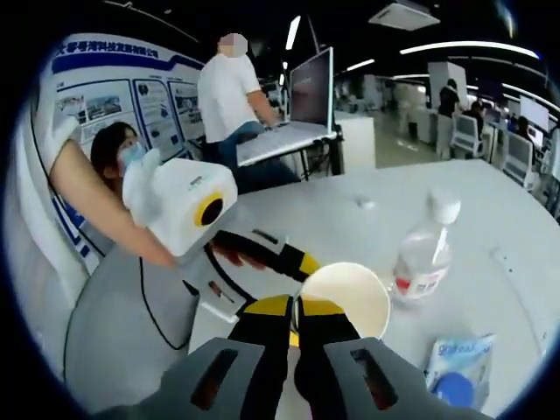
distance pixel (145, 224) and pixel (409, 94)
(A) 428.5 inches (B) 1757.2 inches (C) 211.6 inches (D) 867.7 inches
(C) 211.6 inches

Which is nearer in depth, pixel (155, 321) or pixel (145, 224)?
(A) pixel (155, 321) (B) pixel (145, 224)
(B) pixel (145, 224)

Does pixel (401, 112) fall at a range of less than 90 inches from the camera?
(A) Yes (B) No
(B) No

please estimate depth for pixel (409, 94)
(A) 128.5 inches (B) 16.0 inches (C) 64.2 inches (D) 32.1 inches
(A) 128.5 inches

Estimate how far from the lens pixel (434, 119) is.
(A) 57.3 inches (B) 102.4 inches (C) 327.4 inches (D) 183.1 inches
(B) 102.4 inches

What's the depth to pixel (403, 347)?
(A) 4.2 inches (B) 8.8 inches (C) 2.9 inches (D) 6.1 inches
(D) 6.1 inches

